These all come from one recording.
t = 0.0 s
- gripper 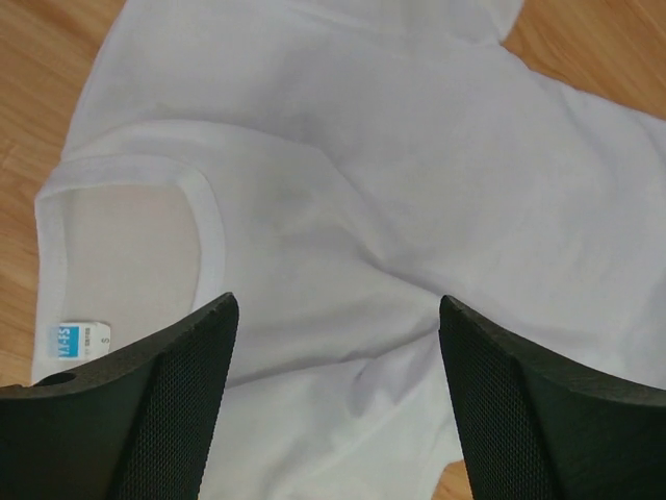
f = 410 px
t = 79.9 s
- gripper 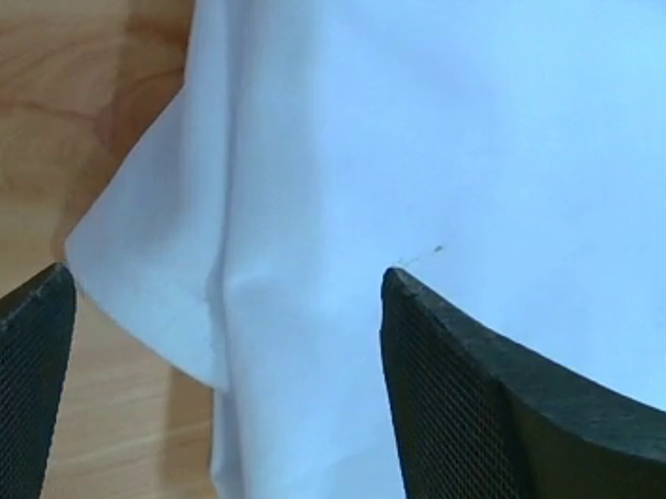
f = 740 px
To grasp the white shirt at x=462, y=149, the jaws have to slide right.
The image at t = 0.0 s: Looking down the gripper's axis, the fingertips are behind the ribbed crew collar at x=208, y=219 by 8.4 cm.
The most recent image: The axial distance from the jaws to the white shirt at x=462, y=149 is 7.7 cm.
